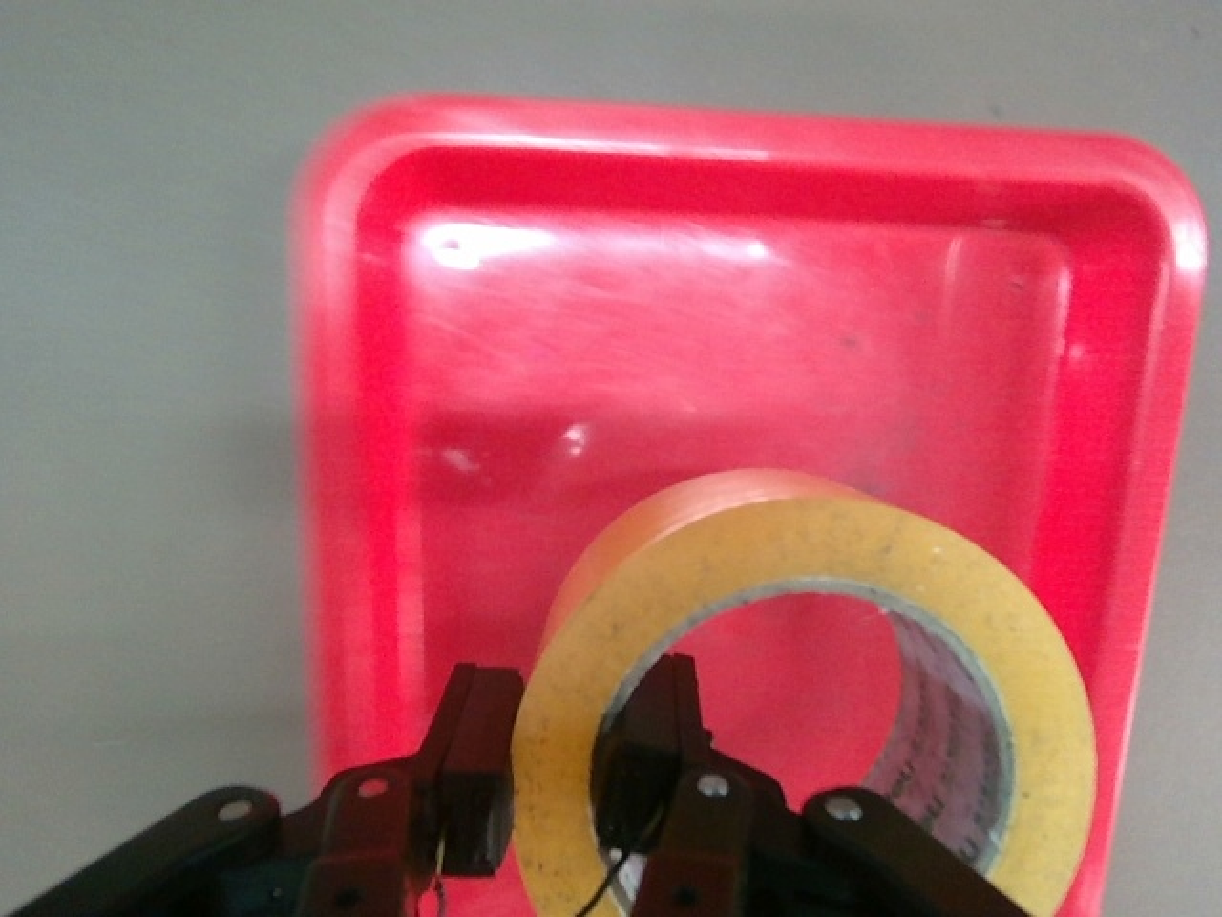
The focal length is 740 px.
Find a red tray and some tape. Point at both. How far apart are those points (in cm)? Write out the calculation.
Red tray: at (569, 310), depth ~ 23.9 cm
Tape: at (986, 759), depth ~ 13.5 cm
Gap in the image plane ~ 13.3 cm
Depth gap = 23.9 - 13.5 = 10.4 cm
Distance = sqrt(gap in the image plane**2 + depth gap**2) = sqrt(13.3**2 + 10.4**2) = 16.9 cm
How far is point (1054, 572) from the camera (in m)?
0.257
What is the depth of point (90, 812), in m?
0.258
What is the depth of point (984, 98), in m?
0.238
